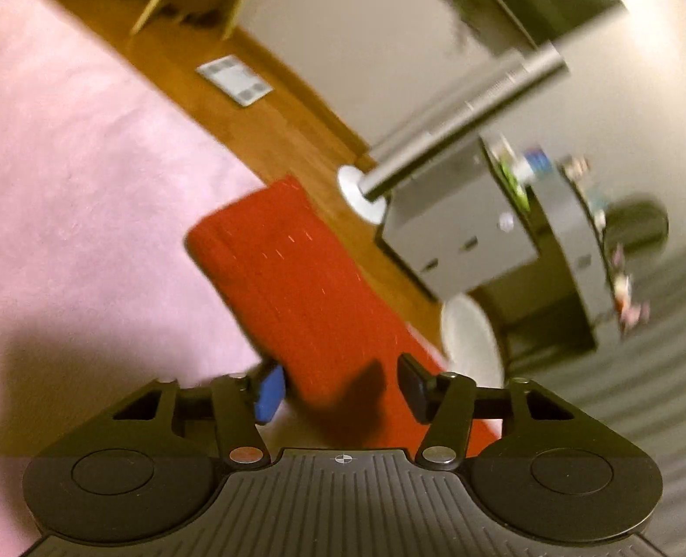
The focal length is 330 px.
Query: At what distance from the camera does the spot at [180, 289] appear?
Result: 13.2 centimeters or so.
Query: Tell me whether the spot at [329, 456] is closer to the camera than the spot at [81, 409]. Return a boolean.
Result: true
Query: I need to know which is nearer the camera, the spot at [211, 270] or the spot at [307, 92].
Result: the spot at [211, 270]
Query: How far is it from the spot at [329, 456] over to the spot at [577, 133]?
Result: Close to 148.8 centimeters.
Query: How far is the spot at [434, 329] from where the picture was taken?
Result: Roughly 129.4 centimeters from the viewpoint.
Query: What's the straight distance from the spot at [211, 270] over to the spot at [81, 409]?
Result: Around 8.6 centimeters.
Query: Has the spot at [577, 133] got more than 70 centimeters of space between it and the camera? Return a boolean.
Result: true
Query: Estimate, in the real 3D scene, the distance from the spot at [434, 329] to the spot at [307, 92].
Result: Approximately 116.4 centimeters.
